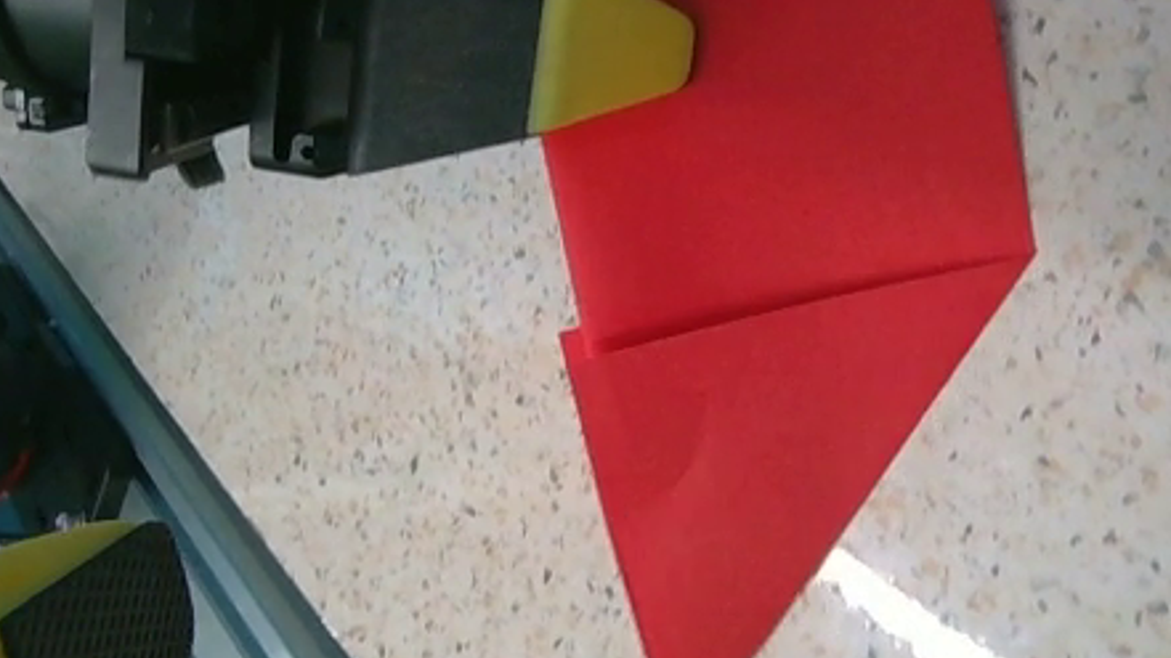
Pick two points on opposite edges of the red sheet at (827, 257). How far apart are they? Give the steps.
Actual size ≈ 9.5 cm
Edge pixels: (574, 300), (1030, 224)
Apparent size = sqrt((1030 - 574)^2 + (300 - 224)^2) = 462 px
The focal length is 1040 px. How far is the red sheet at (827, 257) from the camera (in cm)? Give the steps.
Distance = focal length * actual size / apparent size = 1040 * 9.5 / 462 = 21.4 cm
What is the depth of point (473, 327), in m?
0.296
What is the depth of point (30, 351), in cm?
47.7
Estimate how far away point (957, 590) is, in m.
0.195
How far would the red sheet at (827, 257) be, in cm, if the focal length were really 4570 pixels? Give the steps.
Distance = focal length * actual size / apparent size = 4570 * 9.5 / 462 = 94.0 cm
